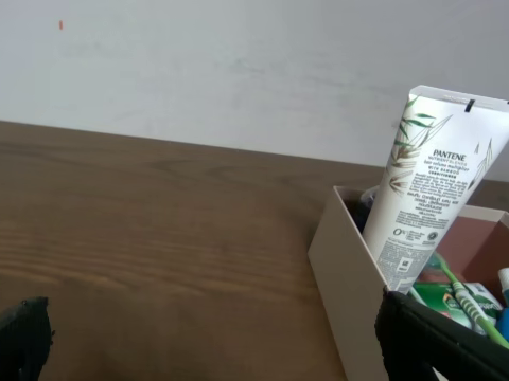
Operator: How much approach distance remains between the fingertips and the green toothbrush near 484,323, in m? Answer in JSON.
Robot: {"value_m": 0.140}
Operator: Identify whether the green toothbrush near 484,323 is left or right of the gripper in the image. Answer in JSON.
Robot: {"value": "right"}
